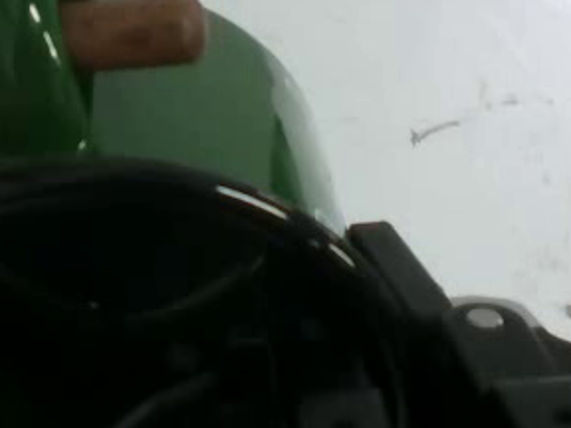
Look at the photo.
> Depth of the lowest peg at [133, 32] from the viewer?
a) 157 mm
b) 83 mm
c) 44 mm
a
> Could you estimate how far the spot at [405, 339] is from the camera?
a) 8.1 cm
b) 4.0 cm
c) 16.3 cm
c
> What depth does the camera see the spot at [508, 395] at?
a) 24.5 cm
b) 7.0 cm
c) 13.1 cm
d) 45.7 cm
c
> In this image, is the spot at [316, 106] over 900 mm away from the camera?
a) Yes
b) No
b
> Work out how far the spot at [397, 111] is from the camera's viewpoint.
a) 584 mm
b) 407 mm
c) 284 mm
b
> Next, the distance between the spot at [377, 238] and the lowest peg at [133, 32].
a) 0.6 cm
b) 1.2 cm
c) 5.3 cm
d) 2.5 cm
c
